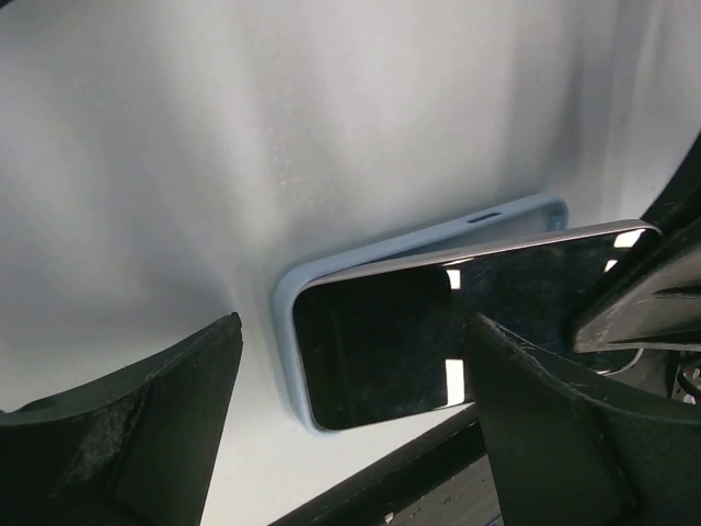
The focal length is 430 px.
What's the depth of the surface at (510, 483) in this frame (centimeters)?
around 10.5 cm
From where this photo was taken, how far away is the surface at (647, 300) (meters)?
around 0.158 m
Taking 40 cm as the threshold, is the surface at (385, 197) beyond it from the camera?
no
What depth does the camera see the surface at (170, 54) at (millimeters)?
around 118 mm
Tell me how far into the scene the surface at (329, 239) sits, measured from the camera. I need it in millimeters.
around 159 mm
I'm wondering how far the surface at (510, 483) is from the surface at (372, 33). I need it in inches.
around 5.6 in
